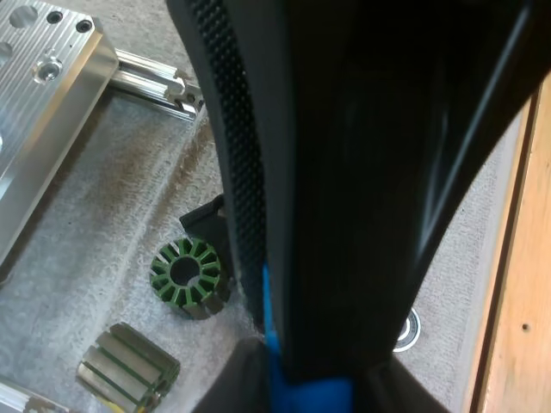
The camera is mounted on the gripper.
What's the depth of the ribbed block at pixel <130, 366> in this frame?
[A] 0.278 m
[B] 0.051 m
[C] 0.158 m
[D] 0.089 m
[A]
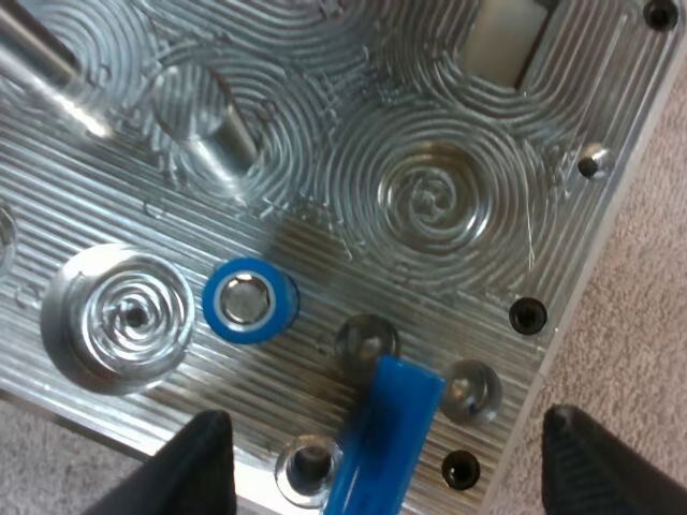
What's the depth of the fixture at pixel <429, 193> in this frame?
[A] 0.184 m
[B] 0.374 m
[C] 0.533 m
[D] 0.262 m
[A]
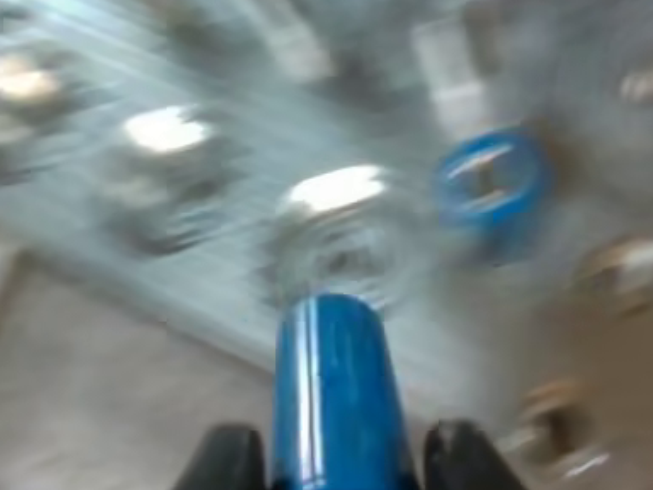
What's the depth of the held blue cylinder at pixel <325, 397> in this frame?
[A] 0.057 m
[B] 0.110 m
[B]
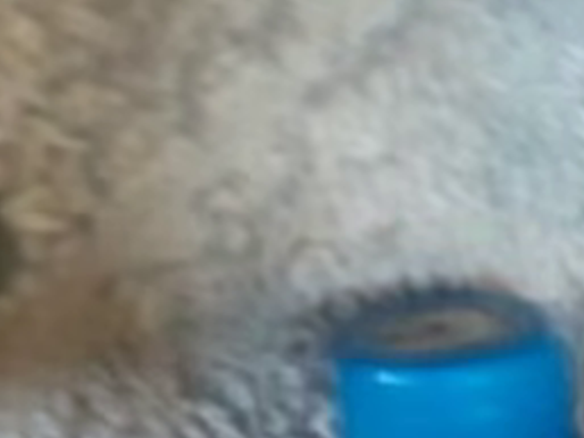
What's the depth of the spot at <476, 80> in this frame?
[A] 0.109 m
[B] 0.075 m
[A]
